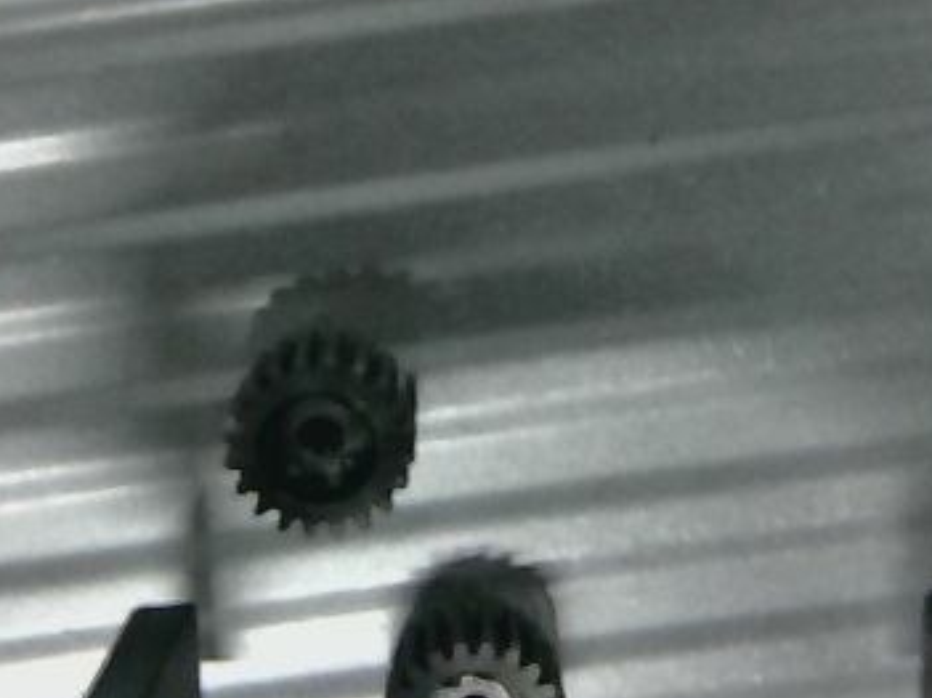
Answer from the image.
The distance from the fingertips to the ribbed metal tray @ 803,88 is 7.6 centimetres.
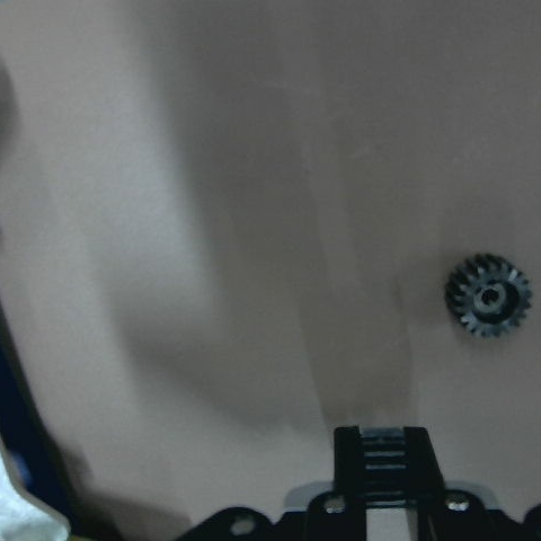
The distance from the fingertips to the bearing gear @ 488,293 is 6.1 centimetres.
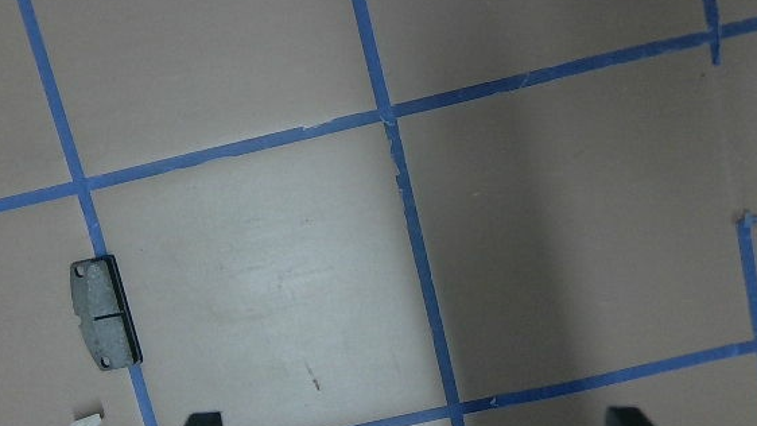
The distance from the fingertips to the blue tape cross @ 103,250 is 38.7 centimetres.
